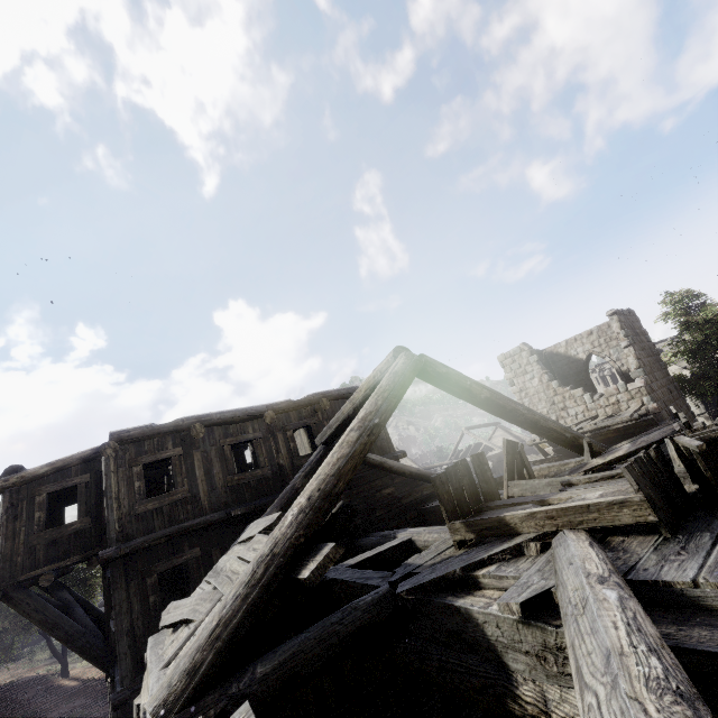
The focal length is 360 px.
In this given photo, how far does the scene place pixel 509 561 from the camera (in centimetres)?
347

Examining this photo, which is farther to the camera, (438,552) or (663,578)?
(438,552)

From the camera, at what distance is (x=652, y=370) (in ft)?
60.3

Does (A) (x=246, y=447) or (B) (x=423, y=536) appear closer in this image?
(B) (x=423, y=536)

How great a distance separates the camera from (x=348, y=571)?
5.67 meters

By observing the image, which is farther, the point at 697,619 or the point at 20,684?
the point at 20,684

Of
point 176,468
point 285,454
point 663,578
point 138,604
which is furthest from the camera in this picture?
point 285,454

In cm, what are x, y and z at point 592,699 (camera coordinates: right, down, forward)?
(84, 122, 129)

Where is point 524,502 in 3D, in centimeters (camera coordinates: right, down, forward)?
(194, 168, 421)

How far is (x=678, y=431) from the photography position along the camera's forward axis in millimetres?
4164

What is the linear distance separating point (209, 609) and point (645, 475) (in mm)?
5475

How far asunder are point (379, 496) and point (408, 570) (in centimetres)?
575

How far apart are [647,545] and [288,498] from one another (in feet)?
23.9

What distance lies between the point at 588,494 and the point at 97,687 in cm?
2481

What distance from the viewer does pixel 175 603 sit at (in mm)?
6273

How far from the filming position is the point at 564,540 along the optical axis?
2996 mm

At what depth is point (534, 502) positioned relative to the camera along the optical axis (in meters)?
4.11

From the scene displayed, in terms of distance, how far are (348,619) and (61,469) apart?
11003mm

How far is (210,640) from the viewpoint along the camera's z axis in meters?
3.26

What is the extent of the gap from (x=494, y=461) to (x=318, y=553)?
3278cm

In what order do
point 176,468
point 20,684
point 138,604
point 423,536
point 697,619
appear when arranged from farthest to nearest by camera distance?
1. point 20,684
2. point 176,468
3. point 138,604
4. point 423,536
5. point 697,619

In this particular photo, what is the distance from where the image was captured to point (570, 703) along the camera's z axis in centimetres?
240

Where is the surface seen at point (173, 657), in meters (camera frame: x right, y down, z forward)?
(-2.34, 3.77, 4.53)
